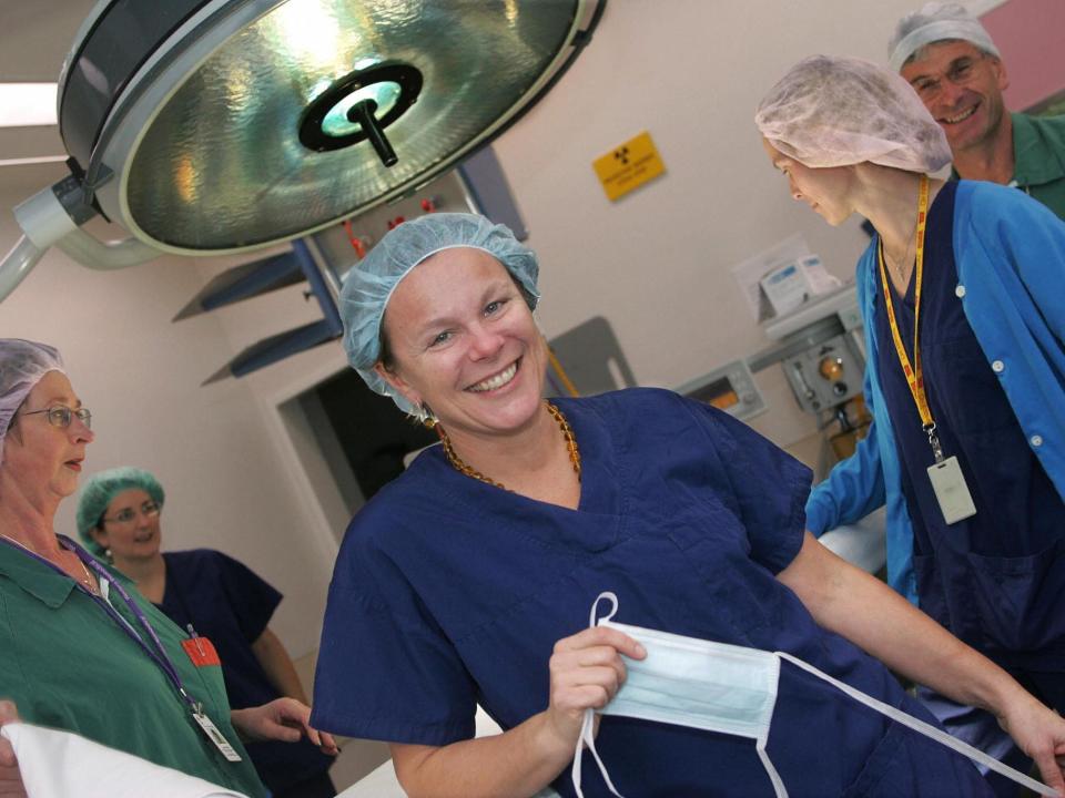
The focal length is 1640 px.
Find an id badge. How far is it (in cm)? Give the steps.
Position in the image: (951, 490)
Endpoints: (941, 461), (961, 520)
Span in pixels = √((961 - 941)² + (520 - 461)²) = 62 px
Actual span ≈ 8.6 cm
Depth = focal length · actual span / span in pixels = 1640 · 8.6 / 62 = 227.5 cm
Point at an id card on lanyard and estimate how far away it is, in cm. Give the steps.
Position in the image: (913, 371)
Endpoints: (923, 175), (950, 521)
Span in pixels = √((950 - 923)² + (521 - 175)²) = 347 px
Actual span ≈ 48.4 cm
Depth = focal length · actual span / span in pixels = 1640 · 48.4 / 347 = 228.7 cm
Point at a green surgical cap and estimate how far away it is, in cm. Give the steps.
Position in the image: (401, 262)
Endpoints: (345, 333), (498, 224)
Span in pixels = √((498 - 345)² + (333 - 224)²) = 188 px
Actual span ≈ 22.8 cm
Depth = focal length · actual span / span in pixels = 1640 · 22.8 / 188 = 198.9 cm
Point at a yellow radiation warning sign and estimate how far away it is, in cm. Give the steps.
Position in the image: (628, 165)
Endpoints: (602, 183), (655, 149)
Span in pixels = √((655 - 602)² + (183 - 149)²) = 63 px
Actual span ≈ 16.2 cm
Depth = focal length · actual span / span in pixels = 1640 · 16.2 / 63 = 421.7 cm
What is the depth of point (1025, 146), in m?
3.111
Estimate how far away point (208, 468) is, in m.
4.866
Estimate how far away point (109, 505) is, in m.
3.703
